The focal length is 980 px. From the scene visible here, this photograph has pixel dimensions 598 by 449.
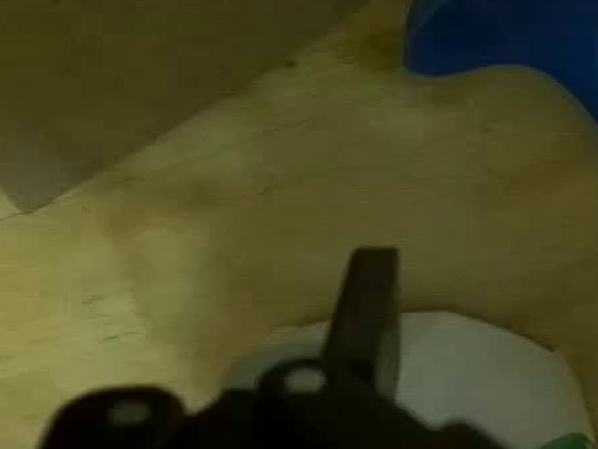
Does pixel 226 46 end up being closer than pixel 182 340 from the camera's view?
Yes

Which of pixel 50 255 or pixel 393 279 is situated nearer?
pixel 393 279

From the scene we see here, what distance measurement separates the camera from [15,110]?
371 mm

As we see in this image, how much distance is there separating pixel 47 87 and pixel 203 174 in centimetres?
6.1

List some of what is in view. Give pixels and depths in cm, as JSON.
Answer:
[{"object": "folded brown sheet", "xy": [126, 14], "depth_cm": 34.2}, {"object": "pale wood tabletop", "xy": [239, 254], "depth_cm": 39.5}]

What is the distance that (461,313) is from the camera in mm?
394

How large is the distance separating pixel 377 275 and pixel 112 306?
11.33 inches

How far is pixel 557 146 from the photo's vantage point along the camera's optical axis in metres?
0.347

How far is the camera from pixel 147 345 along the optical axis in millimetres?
427

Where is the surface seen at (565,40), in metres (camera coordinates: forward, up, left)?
(0.312, 0.061, -0.087)

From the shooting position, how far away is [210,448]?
11.5cm

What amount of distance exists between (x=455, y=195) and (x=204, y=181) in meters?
0.094

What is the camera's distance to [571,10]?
306 millimetres

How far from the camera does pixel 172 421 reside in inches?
4.40

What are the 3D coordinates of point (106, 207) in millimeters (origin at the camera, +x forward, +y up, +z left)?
(391, 7, 71)

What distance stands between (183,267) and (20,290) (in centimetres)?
6.7

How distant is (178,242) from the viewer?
0.396m
